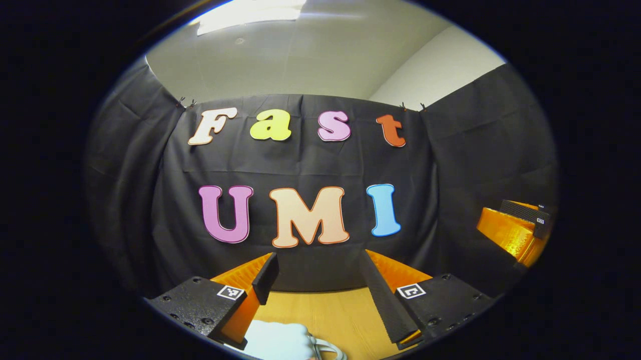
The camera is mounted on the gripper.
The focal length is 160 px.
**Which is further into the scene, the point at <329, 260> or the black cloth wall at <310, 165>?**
The black cloth wall at <310, 165>

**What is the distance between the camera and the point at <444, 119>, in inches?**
32.0 inches

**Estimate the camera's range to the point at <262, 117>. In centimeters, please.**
79.3 centimeters

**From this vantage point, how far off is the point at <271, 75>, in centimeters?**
160.9 centimeters

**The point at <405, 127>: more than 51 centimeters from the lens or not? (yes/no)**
Yes

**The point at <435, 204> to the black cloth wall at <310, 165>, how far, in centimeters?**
70.3 centimeters

